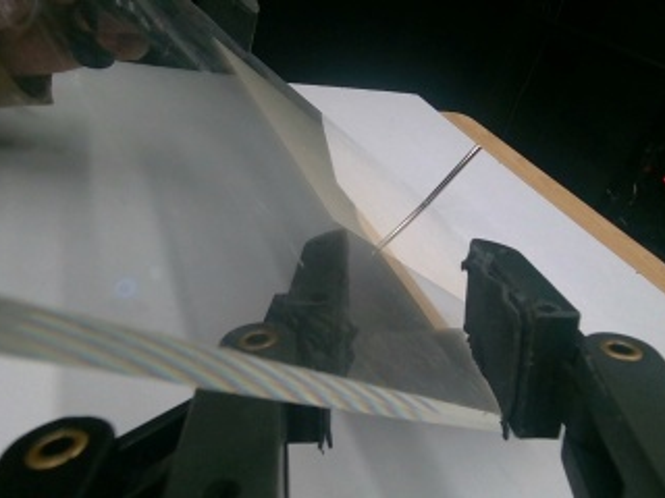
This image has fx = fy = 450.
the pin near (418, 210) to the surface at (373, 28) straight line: 0.832 metres
